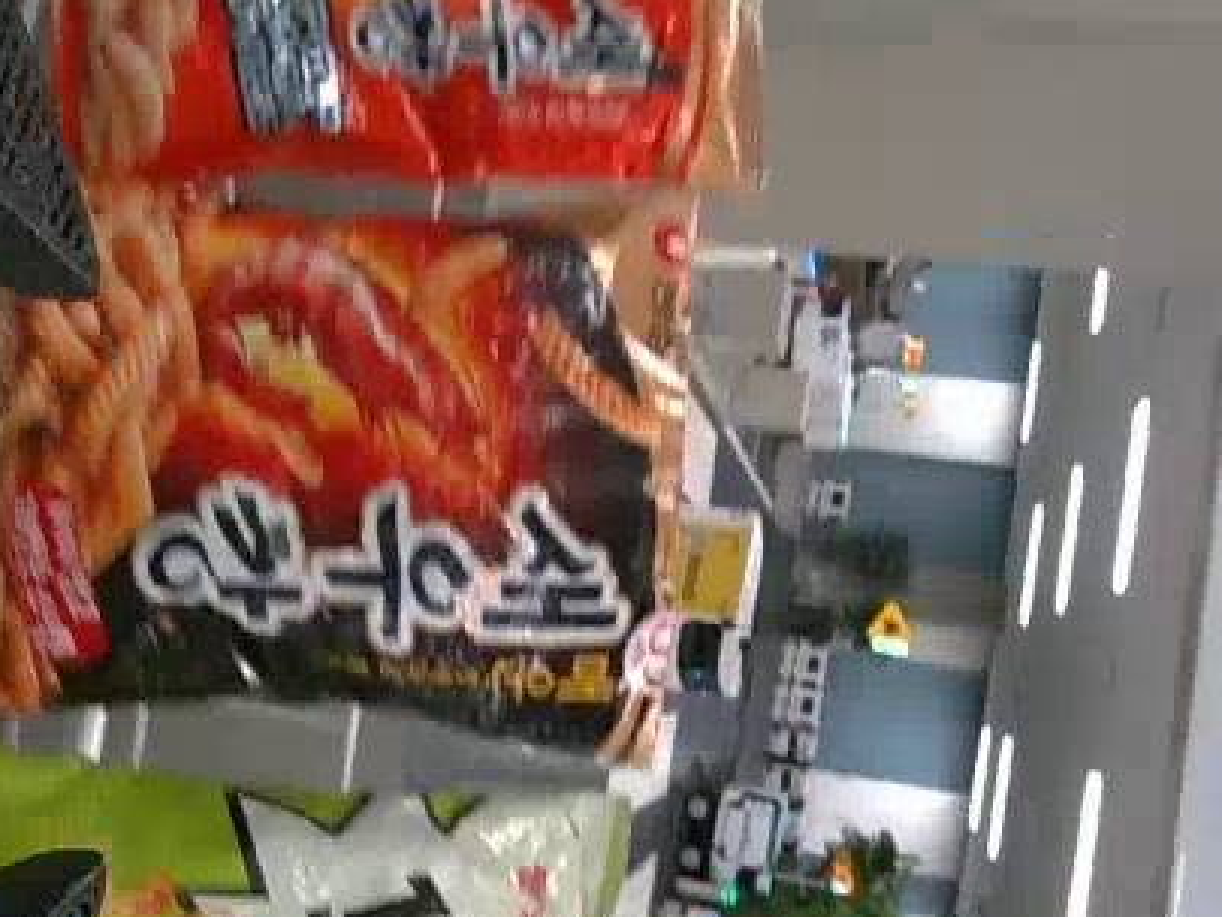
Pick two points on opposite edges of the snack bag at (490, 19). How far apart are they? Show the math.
True size ≈ 20.6 cm
Edge pixels: (55, 19), (755, 19)
Apparent size = 755 - 55 = 700 px
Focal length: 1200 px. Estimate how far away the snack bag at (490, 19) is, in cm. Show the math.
Depth = focal length × true size / apparent size = 1200 × 20.6 / 700 = 35.3 cm
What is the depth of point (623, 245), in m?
0.337
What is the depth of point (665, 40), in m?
0.348
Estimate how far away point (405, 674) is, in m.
0.334
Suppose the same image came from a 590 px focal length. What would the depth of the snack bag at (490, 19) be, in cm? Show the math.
Depth = focal length × true size / apparent size = 590 × 20.6 / 700 = 17.4 cm
